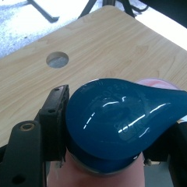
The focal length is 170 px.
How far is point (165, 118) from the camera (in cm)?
7.5
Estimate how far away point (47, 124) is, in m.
0.08
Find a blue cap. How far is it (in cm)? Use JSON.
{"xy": [118, 120], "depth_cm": 7.0}
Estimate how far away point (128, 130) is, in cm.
6.9
